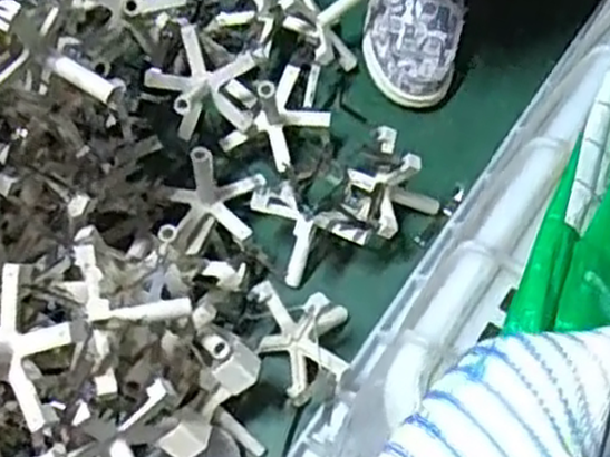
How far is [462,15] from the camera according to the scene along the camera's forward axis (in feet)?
2.756

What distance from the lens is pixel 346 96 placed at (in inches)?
34.07

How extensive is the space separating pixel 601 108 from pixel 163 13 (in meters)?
0.552

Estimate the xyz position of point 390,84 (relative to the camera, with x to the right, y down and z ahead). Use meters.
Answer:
(0.087, -0.146, 0.839)

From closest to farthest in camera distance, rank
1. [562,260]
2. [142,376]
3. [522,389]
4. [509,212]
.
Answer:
[522,389] → [562,260] → [509,212] → [142,376]

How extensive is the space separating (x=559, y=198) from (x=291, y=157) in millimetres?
497

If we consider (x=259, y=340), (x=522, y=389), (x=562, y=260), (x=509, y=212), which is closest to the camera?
(x=522, y=389)

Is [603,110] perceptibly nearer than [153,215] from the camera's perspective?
Yes

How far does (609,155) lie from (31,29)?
404 millimetres

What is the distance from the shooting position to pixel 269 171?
836mm

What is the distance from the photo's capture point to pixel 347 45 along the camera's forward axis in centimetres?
88.6

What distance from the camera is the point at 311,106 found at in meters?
0.840

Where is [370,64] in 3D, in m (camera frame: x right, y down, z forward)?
(0.069, -0.172, 0.866)

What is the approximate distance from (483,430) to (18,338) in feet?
1.370

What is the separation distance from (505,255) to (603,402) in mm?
164

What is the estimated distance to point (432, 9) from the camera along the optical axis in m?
0.840

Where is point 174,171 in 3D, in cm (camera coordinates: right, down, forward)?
(-13.6, -6.0, 86.0)

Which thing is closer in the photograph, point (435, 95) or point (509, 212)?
point (509, 212)

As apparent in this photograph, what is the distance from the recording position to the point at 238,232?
0.749 m

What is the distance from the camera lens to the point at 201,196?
29.21 inches

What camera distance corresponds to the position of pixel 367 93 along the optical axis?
86.6cm

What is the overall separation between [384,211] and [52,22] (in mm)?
326

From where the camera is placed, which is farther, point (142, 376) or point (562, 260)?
point (142, 376)
